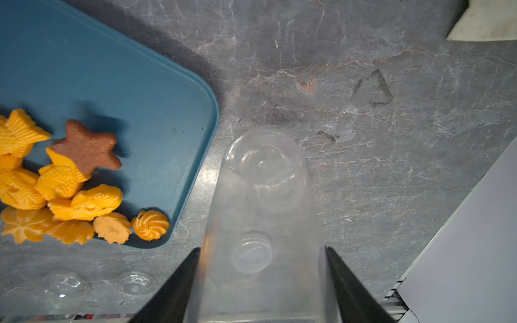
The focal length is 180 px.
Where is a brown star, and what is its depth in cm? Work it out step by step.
Position in the image: (87, 146)
Endpoints: (77, 168), (101, 132)
Apparent size = √((101 - 77)² + (168 - 132)²) = 43 px
Physical size ≈ 4.3 cm
Depth = focal length × physical size / apparent size = 180 × 4.3 / 43 = 18.0 cm
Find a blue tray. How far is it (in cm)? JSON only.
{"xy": [76, 71], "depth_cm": 15.5}
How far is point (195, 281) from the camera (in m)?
0.085
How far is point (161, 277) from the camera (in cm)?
28.6
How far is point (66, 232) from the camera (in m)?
0.188
